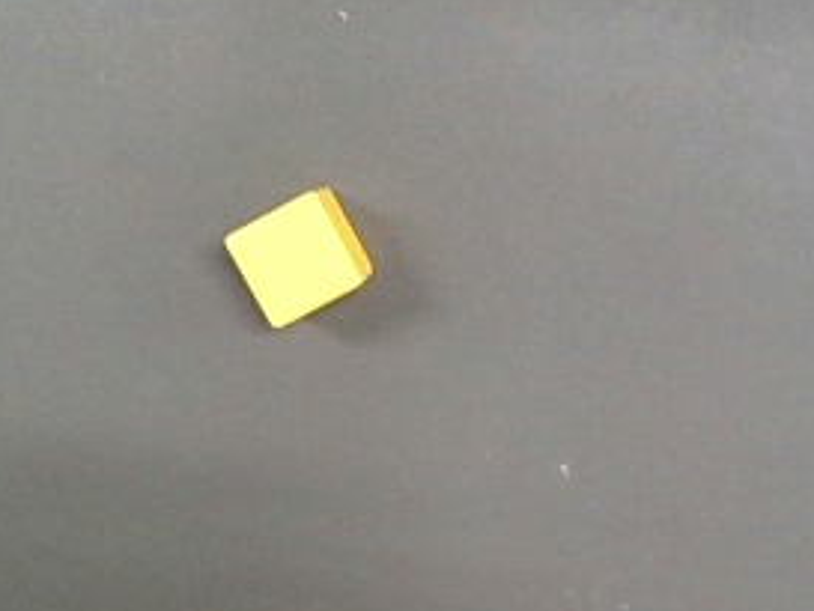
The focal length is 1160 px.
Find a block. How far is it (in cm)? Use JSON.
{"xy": [299, 254], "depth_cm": 54.6}
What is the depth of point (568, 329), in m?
0.603
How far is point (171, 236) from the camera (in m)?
0.597
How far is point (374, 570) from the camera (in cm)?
63.4
